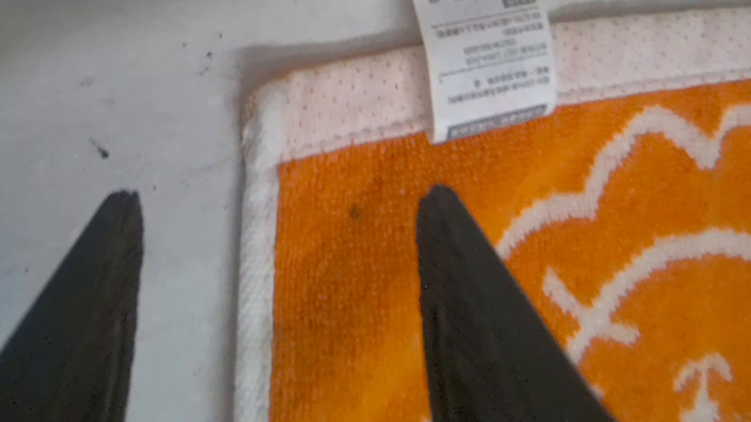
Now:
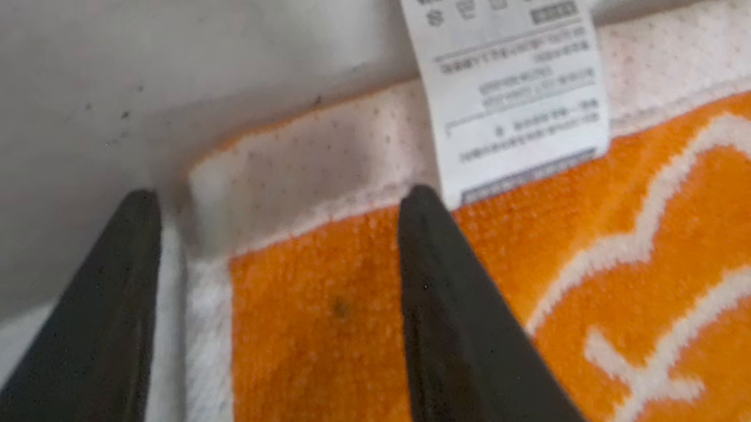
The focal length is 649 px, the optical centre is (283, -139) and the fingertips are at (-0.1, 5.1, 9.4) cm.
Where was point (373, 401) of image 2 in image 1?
[376, 278]
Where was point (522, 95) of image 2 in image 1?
[494, 58]
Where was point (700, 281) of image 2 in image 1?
[636, 242]
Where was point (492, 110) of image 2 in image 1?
[472, 67]
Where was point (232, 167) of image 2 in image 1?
[285, 91]
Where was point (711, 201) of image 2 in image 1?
[644, 176]
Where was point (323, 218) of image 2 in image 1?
[347, 141]
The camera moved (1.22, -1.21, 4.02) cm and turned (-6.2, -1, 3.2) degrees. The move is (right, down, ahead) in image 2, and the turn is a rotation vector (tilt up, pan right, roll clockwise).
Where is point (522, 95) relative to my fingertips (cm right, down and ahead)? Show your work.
In image 1: (494, 58)
Lens distortion: small
With the camera's turn undone = (494, 58) rotated by (6.2, 1, -3.2) degrees = (510, -28)
Parallax in y = -28 − 95 = -123 px
Pixels from centre = -28 − (-139) = 111 px
Depth = (focal length × move down − pixels from centre × move ahead) ÷ parallax = (649 × (-1.21) − 111 × 4.02) ÷ (-123) = (-785.29 − 446.22) ÷ (-123) = -1231.51 ÷ (-123) = 10.0 cm
Right of the camera ≈ 3.7 cm
Down from the camera ≈ 3.4 cm
From the fingertips = (right, down, depth) − fingertips = (3.7, 3.4, 10.0) − (-0.1, 5.1, 9.4) = (3.8, -1.7, 0.6) cm
Would the fingertips close on that exact spot? maybe
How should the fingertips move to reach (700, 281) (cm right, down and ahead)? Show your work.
In image 1: (636, 242)
Lens distortion: small
With the camera's turn undone = (636, 242) rotated by (6.2, 1, -3.2) degrees = (649, 137)
Parallax in y = 137 − 281 = -144 px
Pixels from centre = 137 − (-139) = 276 px
Depth = (focal length × move down − pixels from centre × move ahead) ÷ parallax = (649 × (-1.21) − 276 × 4.02) ÷ (-144) = (-785.29 − 1109.52) ÷ (-144) = -1894.81 ÷ (-144) = 13.2 cm
Right of the camera ≈ 8.5 cm
Down from the camera ≈ 8.0 cm
From the fingertips = (right, down, depth) − fingertips = (8.5, 8.0, 13.2) − (-0.1, 5.1, 9.4) = (8.6, 2.9, 3.8) cm
Would the fingertips close on that exact spot? no
